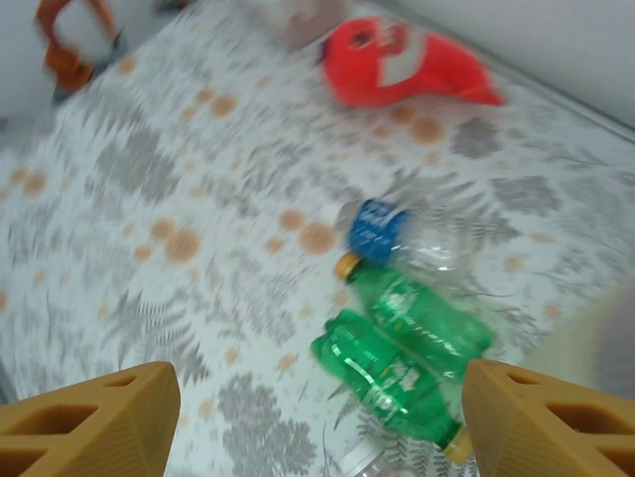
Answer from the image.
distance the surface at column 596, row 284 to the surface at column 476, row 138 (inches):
8
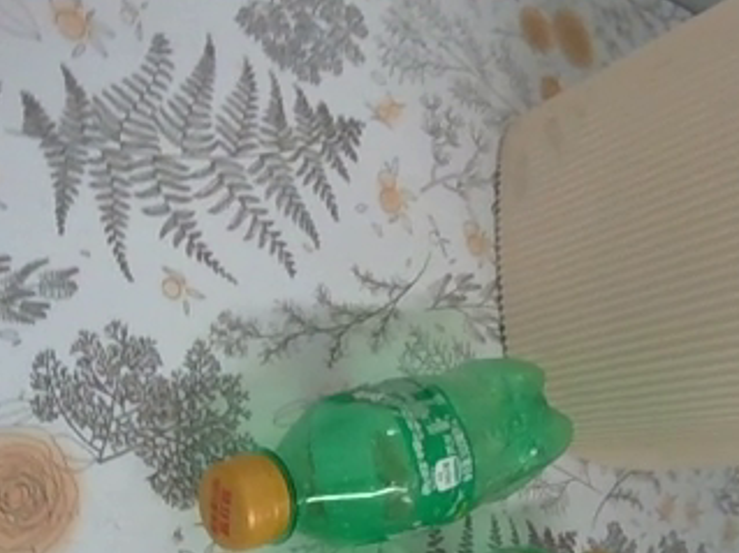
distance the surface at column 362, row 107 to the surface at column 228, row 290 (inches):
5
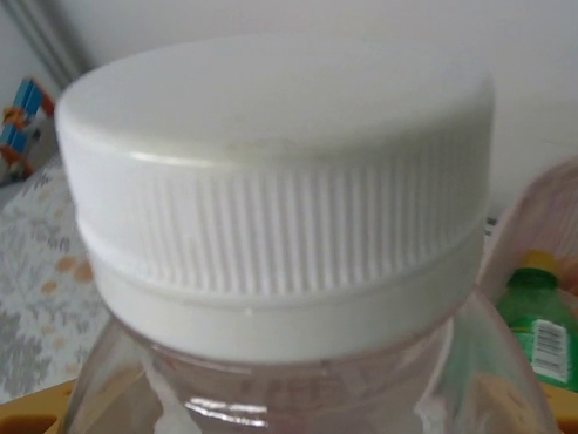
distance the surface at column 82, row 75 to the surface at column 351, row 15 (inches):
24
